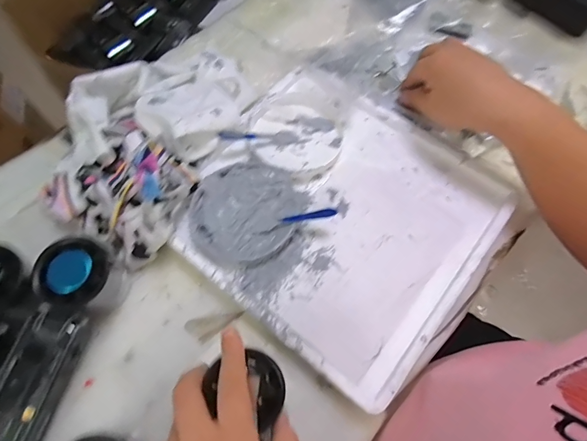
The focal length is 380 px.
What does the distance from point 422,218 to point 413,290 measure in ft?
0.24

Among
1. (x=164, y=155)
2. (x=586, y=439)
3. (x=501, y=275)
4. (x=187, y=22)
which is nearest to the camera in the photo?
(x=586, y=439)

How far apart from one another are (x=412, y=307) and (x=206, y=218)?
0.20 m

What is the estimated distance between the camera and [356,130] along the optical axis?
0.41m

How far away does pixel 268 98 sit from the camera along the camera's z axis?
419mm

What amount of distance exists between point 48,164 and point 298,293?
0.974 feet

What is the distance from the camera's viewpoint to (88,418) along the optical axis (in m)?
0.30

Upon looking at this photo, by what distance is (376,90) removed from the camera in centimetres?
44.8

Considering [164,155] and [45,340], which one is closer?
[45,340]

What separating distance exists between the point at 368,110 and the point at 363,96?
16 mm

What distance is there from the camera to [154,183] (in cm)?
33.0

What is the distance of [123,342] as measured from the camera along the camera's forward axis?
0.34 metres

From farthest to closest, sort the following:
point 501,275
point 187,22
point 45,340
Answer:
point 501,275, point 187,22, point 45,340

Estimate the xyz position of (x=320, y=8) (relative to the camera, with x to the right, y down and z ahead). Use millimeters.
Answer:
(35, -275, 499)

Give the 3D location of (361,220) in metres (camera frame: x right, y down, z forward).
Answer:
(0.065, 0.000, 0.367)

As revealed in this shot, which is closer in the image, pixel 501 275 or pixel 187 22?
pixel 187 22

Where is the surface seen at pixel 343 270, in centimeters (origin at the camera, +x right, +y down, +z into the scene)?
(4.6, 4.6, 35.0)

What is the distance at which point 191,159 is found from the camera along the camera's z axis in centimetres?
38.3

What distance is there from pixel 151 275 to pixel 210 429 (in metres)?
0.17

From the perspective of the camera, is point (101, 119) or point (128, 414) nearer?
point (128, 414)

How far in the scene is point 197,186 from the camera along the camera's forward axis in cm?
36.8

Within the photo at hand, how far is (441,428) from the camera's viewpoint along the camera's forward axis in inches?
9.52

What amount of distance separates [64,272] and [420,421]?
0.953 ft
